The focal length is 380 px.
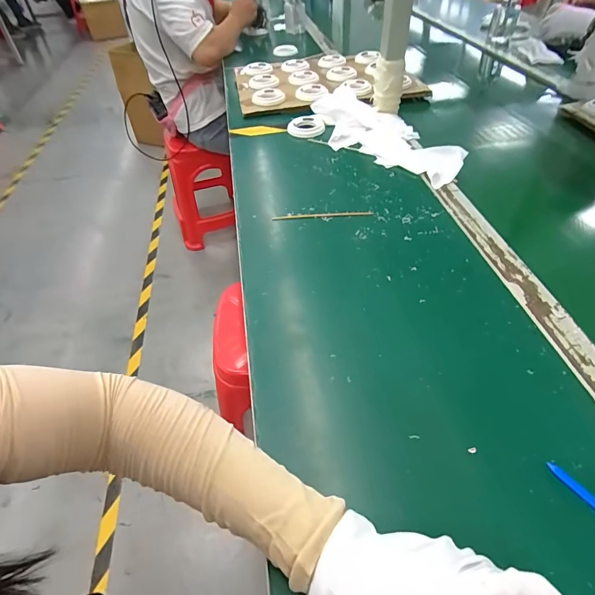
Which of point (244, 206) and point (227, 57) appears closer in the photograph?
point (244, 206)

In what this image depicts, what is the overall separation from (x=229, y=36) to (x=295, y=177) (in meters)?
0.923

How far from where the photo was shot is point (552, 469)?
0.971 feet

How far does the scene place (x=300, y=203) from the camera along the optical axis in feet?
1.920

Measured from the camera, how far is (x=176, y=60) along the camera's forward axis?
51.00 inches

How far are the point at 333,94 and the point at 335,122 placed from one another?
12.3 cm

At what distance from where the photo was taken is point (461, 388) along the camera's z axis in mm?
350

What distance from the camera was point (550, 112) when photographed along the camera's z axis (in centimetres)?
87.9

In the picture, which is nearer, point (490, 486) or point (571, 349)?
point (490, 486)

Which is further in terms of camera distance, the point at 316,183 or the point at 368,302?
the point at 316,183

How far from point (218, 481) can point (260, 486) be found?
0.094ft

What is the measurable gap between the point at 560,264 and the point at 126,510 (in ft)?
4.423

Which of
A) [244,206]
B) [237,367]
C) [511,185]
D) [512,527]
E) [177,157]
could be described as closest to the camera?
[512,527]

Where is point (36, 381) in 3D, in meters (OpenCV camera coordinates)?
(-0.183, 0.059, 0.265)

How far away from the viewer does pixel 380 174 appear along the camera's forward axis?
2.108 ft

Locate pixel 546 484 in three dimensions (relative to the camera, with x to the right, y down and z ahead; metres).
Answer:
(0.191, 0.144, 0.291)

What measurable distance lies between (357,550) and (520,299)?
1.083 ft

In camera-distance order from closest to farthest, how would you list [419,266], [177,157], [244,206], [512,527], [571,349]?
[512,527] < [571,349] < [419,266] < [244,206] < [177,157]

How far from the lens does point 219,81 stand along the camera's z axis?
1336 millimetres

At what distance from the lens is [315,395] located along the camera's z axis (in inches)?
13.80

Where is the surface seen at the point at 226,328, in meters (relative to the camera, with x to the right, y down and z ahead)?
(-0.154, 0.067, 0.814)

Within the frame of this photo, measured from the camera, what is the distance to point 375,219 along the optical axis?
54.8 centimetres

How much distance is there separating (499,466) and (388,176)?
18.82 inches
